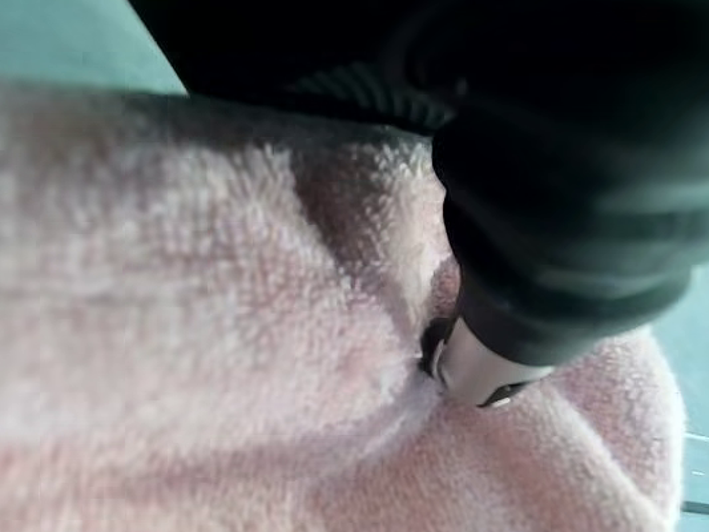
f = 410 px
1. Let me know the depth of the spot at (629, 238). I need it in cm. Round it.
6
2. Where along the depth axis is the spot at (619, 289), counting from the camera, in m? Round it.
0.08
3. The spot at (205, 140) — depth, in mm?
114
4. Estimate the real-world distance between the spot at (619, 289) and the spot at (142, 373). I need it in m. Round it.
0.11
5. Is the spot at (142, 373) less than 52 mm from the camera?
no
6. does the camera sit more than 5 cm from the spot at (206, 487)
yes
